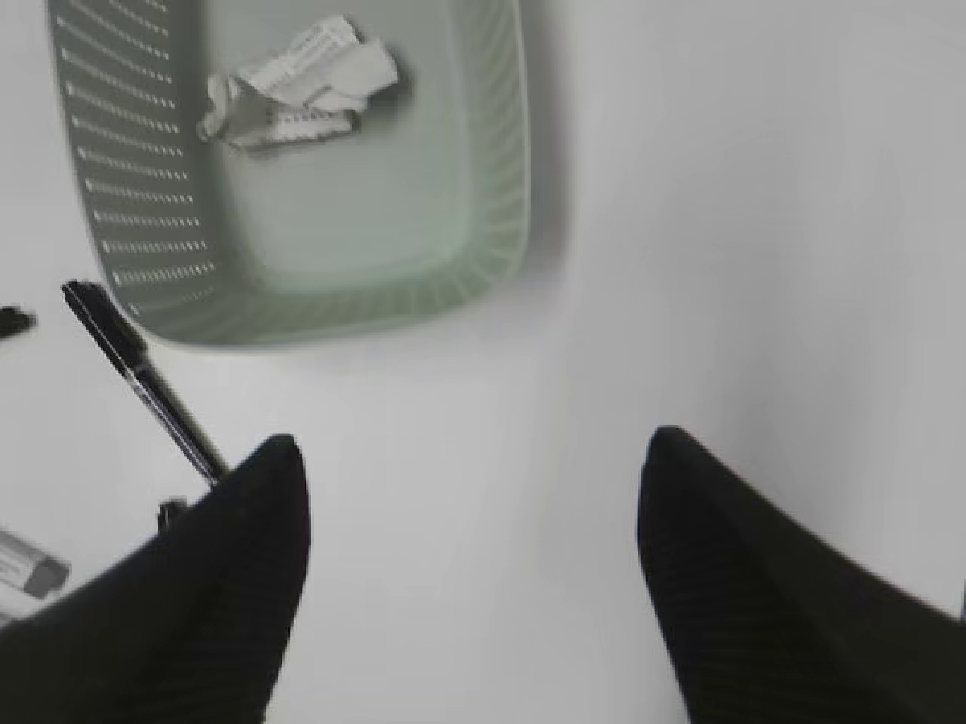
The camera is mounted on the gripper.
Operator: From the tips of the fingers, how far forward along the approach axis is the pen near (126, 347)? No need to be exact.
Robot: 0.20 meters
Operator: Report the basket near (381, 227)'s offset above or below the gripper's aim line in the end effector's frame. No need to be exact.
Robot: Down by 0.02 meters
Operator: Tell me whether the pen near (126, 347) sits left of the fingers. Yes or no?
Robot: Yes
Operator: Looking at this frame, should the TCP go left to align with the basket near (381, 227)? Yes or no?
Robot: Yes
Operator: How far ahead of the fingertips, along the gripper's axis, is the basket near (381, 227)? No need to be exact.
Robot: 0.23 meters
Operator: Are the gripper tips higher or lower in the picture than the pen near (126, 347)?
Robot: Lower
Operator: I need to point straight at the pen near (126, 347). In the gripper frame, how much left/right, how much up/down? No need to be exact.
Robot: Left by 0.15 meters, then down by 0.07 meters
